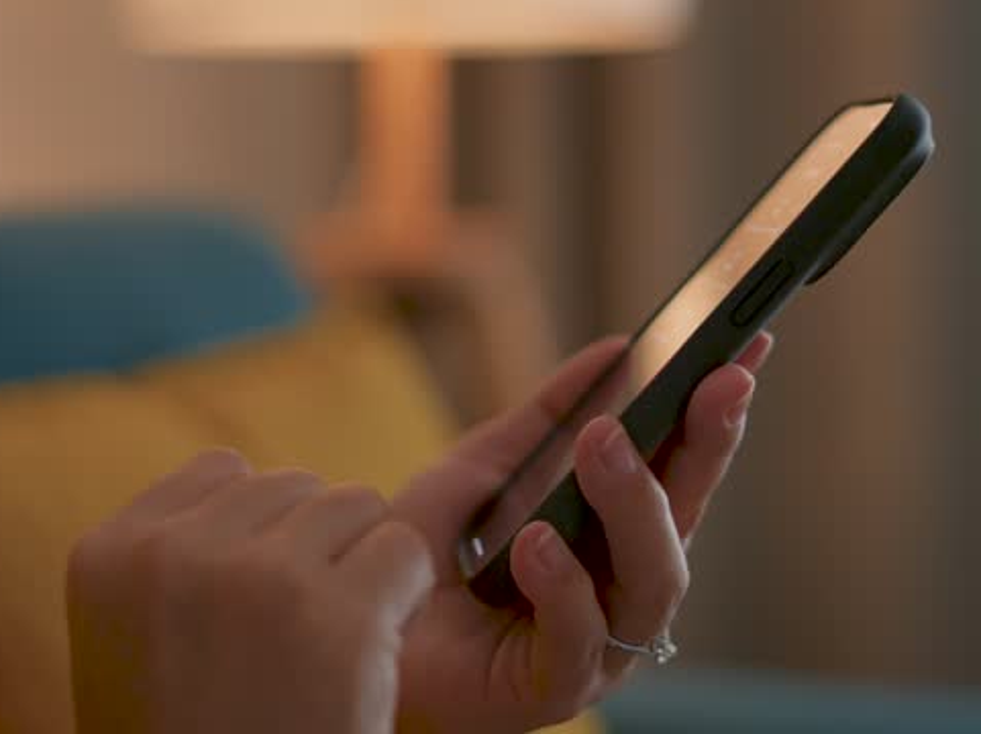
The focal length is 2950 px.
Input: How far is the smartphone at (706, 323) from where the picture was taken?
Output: 63.3 cm.
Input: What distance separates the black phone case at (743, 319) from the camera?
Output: 62.7 cm.
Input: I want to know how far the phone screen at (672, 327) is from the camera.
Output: 68.7 cm.
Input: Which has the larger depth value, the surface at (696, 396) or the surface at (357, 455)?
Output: The surface at (357, 455).
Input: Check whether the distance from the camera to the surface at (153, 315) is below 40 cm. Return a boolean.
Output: False
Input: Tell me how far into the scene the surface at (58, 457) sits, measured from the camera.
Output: 78.0 cm.
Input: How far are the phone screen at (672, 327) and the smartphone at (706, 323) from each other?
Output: 5.4 cm.
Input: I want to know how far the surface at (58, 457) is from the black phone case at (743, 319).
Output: 22.8 cm.
